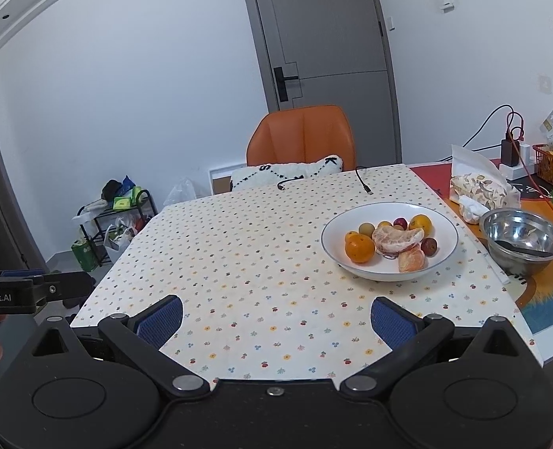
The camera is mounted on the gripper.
1. Compute the depth of the steel bowl at x=521, y=240 in camera coordinates. (Unit: centimeters) Round it. Tell me briefly.
I'd estimate 34 cm.
2. Compute the depth of the white plate at x=329, y=245 in camera coordinates. (Unit: centimeters) Round it. Tell me briefly.
I'd estimate 43 cm.
3. Compute the depth of the dotted tablecloth at x=248, y=266 in camera coordinates. (Unit: centimeters) Round it. Tell me briefly.
I'd estimate 48 cm.
4. Compute the depth of point x=31, y=174 in camera coordinates. (Unit: centimeters) Round it. Tell me briefly.
I'd estimate 201 cm.
5. Compute the depth of point x=317, y=156 in camera coordinates. (Unit: centimeters) Round it. Tell me briefly.
I'd estimate 121 cm.
6. Compute the depth of point x=165, y=172 in camera coordinates. (Unit: centimeters) Round it. Tell me briefly.
I'd estimate 207 cm.
7. Can you see whether point x=495, y=106 or point x=460, y=114 is farther from the camera? Tell me briefly.
I'd go with point x=460, y=114.
8. Can you tell if point x=128, y=300 is more than 80 cm away from the camera?
Nope.
